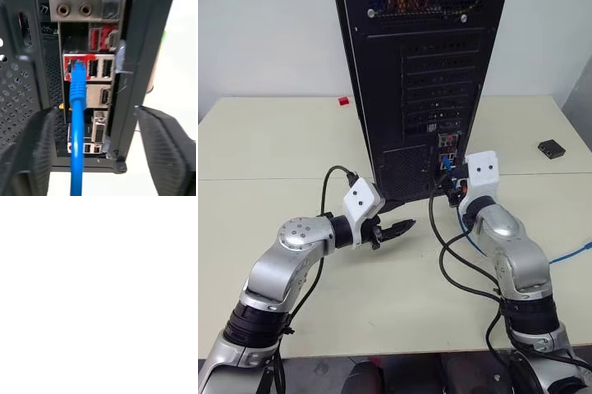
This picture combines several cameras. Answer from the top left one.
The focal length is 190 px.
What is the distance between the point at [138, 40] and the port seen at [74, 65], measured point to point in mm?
~40 mm.

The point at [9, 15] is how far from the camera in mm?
~92 mm.

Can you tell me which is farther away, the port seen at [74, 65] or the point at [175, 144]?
The port seen at [74, 65].

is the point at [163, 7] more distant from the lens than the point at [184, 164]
Yes.

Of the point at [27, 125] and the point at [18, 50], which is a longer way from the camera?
The point at [18, 50].

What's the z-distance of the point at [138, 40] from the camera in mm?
~111 mm.

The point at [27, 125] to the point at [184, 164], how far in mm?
~59 mm.

